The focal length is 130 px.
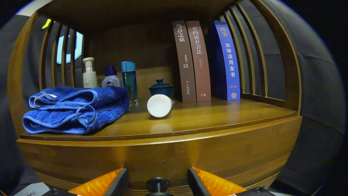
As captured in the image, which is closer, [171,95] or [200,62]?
[200,62]

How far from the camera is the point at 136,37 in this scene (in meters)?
0.46

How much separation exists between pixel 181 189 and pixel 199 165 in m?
0.04

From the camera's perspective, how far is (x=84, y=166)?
106 mm

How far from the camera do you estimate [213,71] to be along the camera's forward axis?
397 mm

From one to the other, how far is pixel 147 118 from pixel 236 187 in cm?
16.9

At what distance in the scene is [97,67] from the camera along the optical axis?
0.46 meters

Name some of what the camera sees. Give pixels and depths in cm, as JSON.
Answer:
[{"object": "tabletop", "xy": [219, 114], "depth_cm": 19.2}]

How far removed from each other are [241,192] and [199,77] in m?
0.30

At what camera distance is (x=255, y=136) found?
0.426 ft

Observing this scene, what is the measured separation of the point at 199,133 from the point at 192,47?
27.0cm

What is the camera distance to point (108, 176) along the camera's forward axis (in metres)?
0.09

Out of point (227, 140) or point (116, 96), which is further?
point (116, 96)

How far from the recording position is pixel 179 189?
0.394ft

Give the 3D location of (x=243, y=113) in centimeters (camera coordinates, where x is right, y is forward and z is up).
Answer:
(11.0, 18.3, -2.4)

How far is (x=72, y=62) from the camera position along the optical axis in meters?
0.34

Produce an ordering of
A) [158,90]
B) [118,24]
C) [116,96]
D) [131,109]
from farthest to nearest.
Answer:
[118,24] → [158,90] → [131,109] → [116,96]

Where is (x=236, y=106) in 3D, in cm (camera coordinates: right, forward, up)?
(12.8, 24.5, -1.5)
